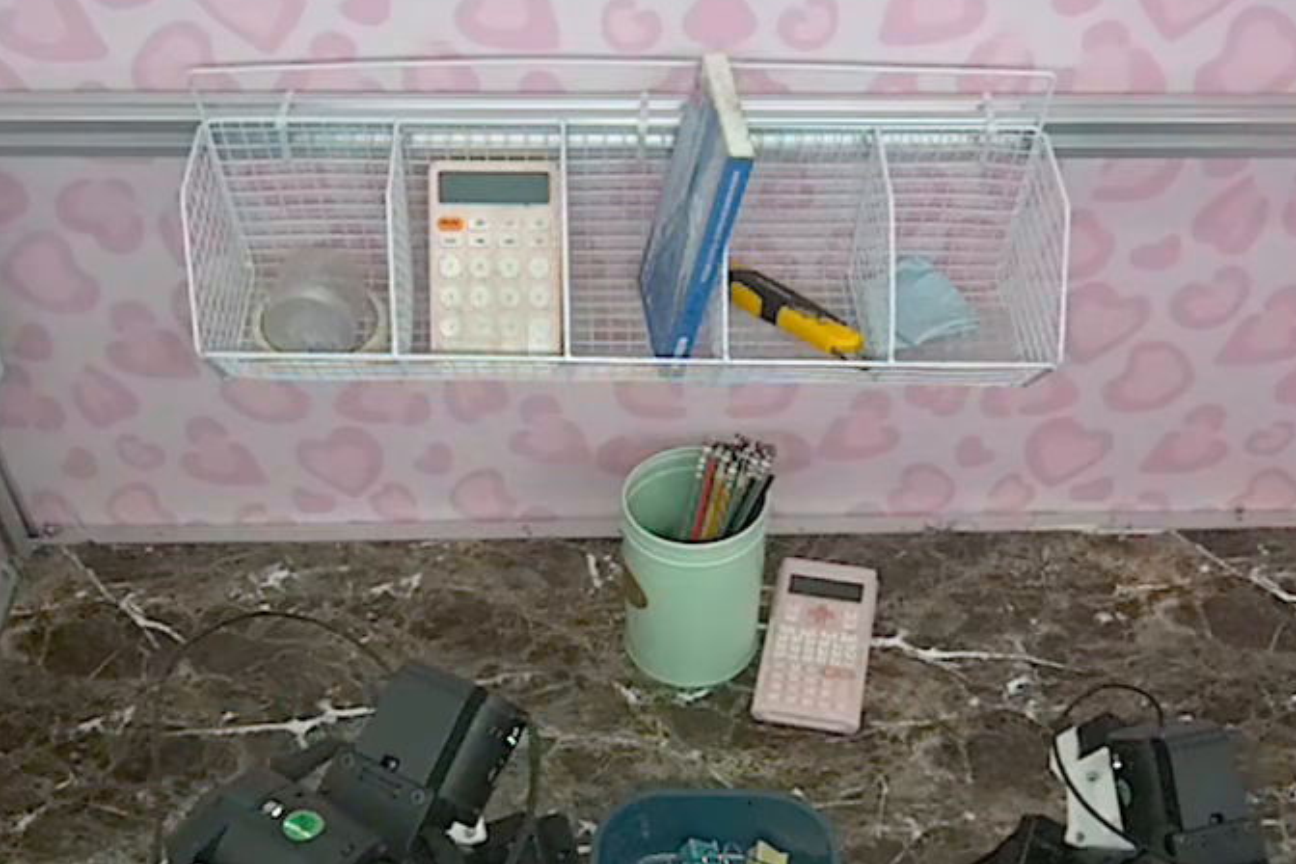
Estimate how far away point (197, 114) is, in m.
0.93
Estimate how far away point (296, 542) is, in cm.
123.3
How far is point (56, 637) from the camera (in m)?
1.17
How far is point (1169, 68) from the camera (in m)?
0.97
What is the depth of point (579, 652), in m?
1.16
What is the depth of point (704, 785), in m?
1.07
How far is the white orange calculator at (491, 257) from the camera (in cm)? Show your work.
Opposite edges: (491, 159), (491, 355)
Real size ≈ 12.7 cm
Apparent size = 355 - 159 = 196 px
Focal length ≈ 1440 px
Depth = focal length * real size / apparent size = 1440 * 12.7 / 196 = 93.3 cm
